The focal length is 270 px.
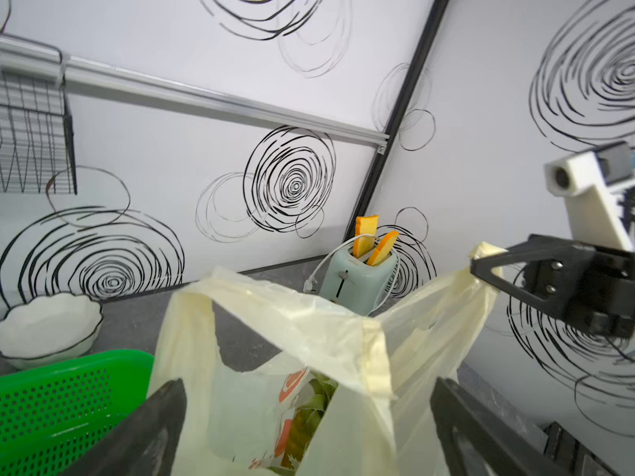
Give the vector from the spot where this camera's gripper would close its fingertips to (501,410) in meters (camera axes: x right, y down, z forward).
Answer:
(0.438, 0.331, 0.545)

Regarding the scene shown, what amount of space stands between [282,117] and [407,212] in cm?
51.1

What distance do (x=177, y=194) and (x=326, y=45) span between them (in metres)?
0.471

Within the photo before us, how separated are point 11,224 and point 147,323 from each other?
0.900 ft

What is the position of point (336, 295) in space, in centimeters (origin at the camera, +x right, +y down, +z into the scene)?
(4.8, 13.8, 68.0)

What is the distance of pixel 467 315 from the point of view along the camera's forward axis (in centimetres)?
27.2

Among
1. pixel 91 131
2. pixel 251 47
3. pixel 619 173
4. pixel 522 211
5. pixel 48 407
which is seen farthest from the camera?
pixel 522 211

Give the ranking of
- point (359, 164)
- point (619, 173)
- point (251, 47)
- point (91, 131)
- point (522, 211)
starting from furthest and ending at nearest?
point (359, 164) > point (522, 211) > point (251, 47) > point (91, 131) > point (619, 173)

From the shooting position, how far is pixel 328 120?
696mm

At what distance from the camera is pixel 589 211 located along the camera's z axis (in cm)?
24.7

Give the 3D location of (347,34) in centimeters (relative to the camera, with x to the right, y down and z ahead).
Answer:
(7.1, -45.7, 64.5)

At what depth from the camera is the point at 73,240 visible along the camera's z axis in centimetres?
49.9

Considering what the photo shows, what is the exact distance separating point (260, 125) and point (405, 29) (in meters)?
0.485

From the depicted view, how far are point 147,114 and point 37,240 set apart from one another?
29.3 centimetres

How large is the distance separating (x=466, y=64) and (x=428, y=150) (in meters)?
0.218

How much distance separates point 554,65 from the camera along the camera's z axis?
2.002ft

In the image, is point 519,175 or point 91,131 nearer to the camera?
point 91,131

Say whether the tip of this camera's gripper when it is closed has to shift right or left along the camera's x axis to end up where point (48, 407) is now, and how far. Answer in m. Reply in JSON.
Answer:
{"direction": "left", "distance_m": 0.356}

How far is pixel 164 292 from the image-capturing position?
0.618 m

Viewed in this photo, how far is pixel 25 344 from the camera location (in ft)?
1.390

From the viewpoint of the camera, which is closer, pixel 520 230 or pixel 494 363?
pixel 520 230

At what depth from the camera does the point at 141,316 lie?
0.546 meters

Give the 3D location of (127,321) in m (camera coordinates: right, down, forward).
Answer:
(-0.388, 0.160, 0.525)

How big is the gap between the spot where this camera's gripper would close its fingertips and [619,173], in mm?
308

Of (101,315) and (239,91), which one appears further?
(239,91)

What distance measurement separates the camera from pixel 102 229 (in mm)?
524

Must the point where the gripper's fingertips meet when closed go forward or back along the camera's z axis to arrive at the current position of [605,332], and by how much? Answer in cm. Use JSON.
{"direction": "forward", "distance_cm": 12.8}
